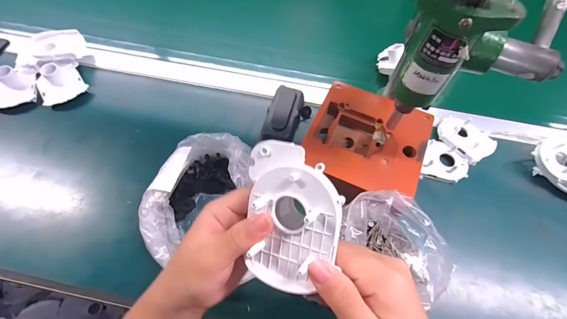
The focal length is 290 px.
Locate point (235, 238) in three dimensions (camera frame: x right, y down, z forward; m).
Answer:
(-0.033, 0.054, 0.198)

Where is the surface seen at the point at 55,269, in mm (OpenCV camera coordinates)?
(-289, 139, 366)

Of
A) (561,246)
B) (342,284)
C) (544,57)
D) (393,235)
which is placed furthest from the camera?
(561,246)

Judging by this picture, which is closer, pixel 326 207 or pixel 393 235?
pixel 326 207

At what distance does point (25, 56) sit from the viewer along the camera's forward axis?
47.8cm

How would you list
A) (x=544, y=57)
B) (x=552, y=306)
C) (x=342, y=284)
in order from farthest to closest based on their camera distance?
(x=552, y=306), (x=544, y=57), (x=342, y=284)

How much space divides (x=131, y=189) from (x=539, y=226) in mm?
578

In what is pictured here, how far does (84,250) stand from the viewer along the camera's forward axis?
0.379 m

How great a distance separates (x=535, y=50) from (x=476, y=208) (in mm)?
241

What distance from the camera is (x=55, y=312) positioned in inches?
22.38

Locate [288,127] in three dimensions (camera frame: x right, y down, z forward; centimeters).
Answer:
(0.7, -5.0, 45.2)

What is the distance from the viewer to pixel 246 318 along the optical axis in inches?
13.27

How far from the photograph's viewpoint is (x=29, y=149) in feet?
1.421

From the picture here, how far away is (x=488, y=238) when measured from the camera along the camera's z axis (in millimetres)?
390

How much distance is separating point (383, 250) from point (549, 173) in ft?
1.014

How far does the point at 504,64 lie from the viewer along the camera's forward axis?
0.245 metres

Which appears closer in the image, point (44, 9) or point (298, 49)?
point (44, 9)

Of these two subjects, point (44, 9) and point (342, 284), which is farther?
point (44, 9)

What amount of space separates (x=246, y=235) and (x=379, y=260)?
9.0cm

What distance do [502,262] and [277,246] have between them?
0.346 m

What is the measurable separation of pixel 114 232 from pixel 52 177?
130 mm

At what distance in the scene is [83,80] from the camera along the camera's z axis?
1.621 feet

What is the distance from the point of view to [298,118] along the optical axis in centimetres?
46.7
